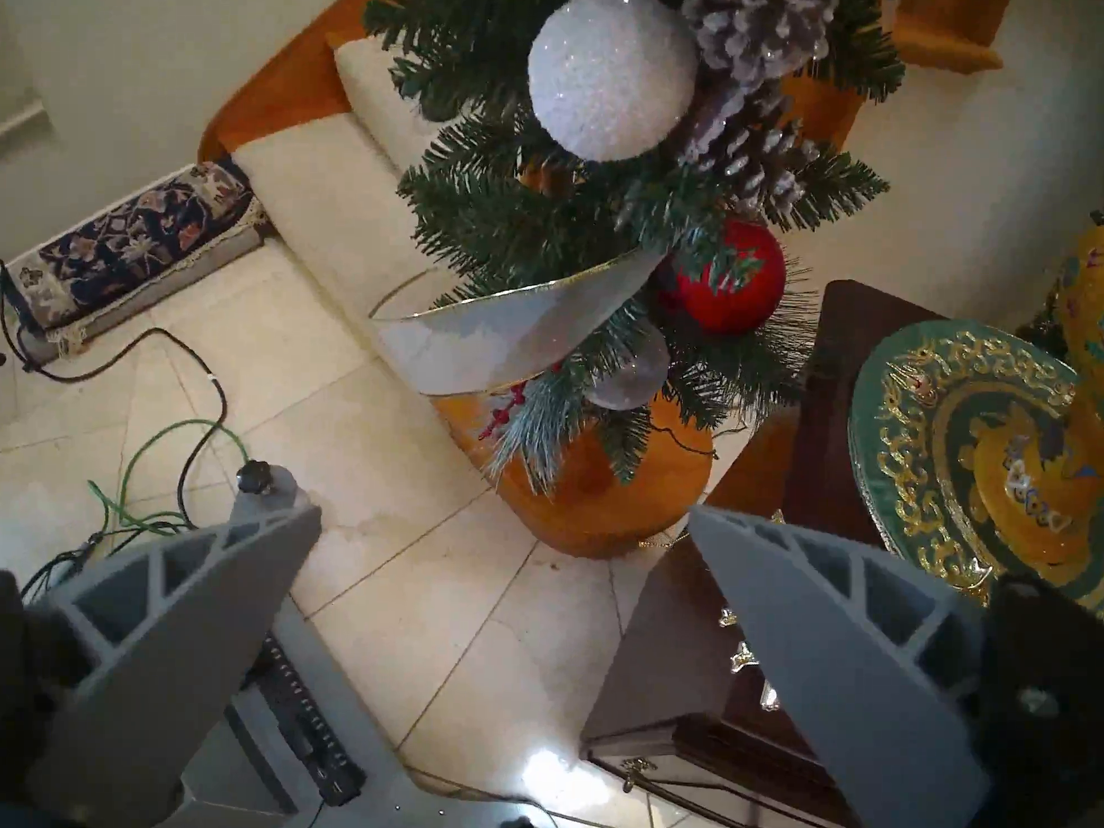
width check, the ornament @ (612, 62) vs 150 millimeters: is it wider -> no
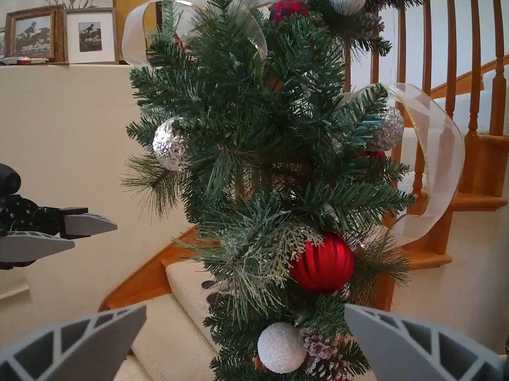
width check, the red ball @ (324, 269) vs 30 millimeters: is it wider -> yes
